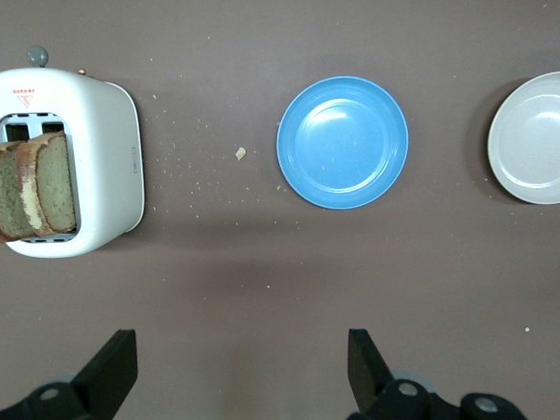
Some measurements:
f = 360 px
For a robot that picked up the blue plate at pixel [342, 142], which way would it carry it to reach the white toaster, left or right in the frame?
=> left
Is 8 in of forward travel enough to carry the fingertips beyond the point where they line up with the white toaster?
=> no
